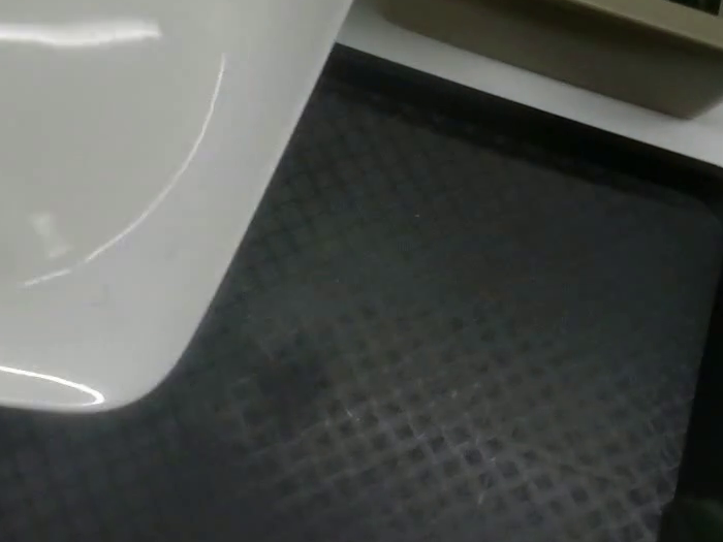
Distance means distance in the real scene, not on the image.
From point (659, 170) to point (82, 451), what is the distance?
281mm

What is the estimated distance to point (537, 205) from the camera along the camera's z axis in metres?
0.428

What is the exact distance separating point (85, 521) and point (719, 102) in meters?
0.331

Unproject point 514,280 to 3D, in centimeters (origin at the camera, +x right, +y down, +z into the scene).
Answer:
(6.8, 0.4, 41.2)

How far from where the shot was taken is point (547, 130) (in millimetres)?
437

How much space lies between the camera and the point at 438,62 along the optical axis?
46.3 cm

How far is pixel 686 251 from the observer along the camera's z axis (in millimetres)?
425

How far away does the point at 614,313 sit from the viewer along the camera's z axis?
410mm

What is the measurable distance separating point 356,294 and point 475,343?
0.055 m

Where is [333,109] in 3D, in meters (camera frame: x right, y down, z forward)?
(-0.013, -0.074, 0.439)

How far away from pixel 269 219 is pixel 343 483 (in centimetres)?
12.1

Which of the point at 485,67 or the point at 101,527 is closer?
the point at 101,527

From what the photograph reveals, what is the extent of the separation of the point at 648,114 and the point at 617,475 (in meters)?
0.184

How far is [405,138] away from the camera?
0.436 meters

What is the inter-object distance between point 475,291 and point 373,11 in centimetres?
15.6

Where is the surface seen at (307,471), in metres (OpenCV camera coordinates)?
(-0.022, 0.080, 0.371)

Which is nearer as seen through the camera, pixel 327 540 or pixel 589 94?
pixel 327 540

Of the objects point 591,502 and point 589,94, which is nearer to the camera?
point 591,502

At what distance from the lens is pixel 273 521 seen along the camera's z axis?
362 millimetres

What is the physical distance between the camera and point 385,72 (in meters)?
0.443

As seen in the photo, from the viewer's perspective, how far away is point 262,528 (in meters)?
0.361
